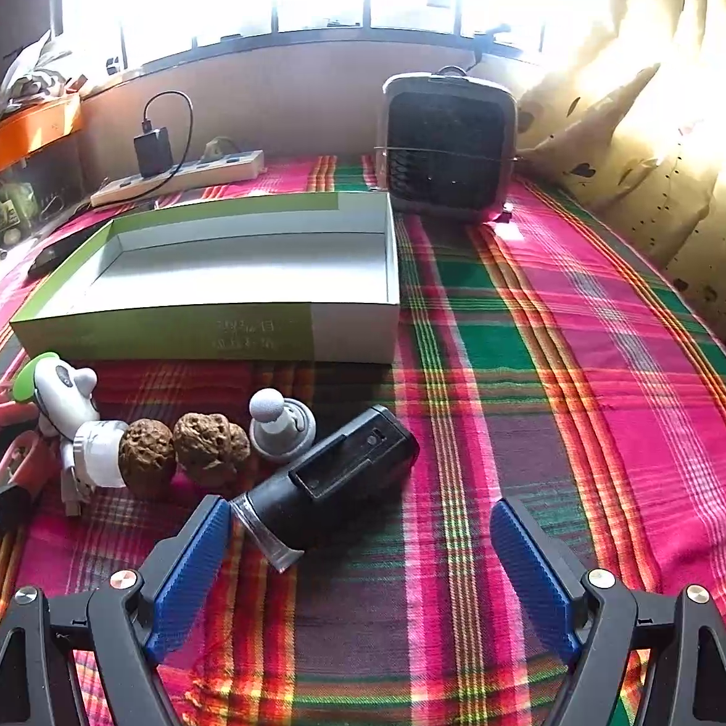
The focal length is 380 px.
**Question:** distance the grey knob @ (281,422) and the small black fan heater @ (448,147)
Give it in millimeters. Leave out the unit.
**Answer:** 260

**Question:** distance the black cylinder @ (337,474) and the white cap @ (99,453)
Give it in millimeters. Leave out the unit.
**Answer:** 93

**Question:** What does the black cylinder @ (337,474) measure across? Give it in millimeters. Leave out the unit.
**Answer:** 23

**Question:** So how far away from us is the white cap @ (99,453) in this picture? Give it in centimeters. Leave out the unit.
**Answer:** 12.1

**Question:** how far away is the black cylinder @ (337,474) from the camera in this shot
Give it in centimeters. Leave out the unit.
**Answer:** 12.3

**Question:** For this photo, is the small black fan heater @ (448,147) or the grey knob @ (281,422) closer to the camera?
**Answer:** grey knob

